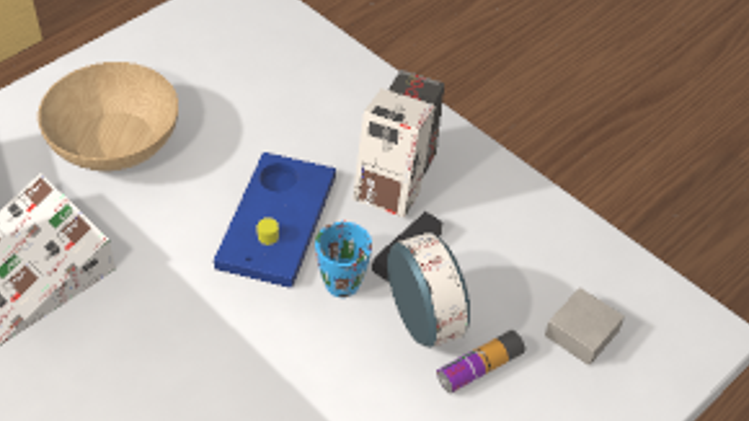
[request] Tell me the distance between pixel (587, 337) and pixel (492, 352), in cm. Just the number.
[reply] 7.7
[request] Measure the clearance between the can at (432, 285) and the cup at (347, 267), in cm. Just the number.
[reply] 1.4
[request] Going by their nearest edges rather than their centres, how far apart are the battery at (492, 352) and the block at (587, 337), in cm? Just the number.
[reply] 2.7
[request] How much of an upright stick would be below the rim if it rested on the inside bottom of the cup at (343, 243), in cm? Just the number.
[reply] 5.1
